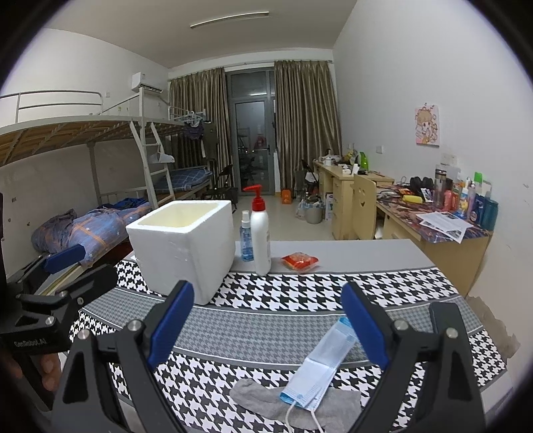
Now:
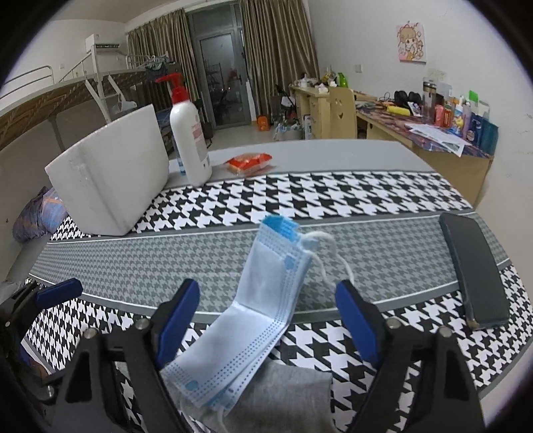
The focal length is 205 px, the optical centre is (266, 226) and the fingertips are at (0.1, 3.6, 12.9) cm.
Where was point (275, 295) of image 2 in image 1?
[337, 354]
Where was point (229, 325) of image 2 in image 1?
[307, 370]
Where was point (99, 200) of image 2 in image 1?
[192, 277]
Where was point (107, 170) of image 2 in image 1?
[201, 255]
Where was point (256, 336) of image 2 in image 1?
[322, 375]
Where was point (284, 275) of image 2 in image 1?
[346, 343]
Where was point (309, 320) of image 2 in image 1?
[347, 367]
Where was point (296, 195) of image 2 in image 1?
[336, 292]
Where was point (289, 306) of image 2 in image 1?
[341, 360]
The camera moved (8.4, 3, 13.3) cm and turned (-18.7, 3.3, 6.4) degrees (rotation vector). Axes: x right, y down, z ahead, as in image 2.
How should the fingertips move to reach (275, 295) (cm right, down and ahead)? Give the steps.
In image 1: (337, 354)
Lens distortion: too large to triangulate
Depth ≈ 12.8 cm
Right of the camera ≈ 0.6 cm
Down from the camera ≈ 4.5 cm
From the fingertips = (right, down, depth) − fingertips = (0.6, 4.5, 12.8) − (0.1, 3.6, 12.9) = (0.5, 0.9, -0.1) cm
Between the fingers? yes
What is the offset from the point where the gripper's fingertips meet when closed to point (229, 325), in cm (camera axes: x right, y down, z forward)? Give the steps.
In image 1: (307, 370)
Lens distortion: too large to triangulate
Depth ≈ 13.6 cm
Right of the camera ≈ -2.8 cm
Down from the camera ≈ 7.3 cm
From the fingertips = (right, down, depth) − fingertips = (-2.8, 7.3, 13.6) − (0.1, 3.6, 12.9) = (-2.9, 3.7, 0.7) cm
Between the fingers? no
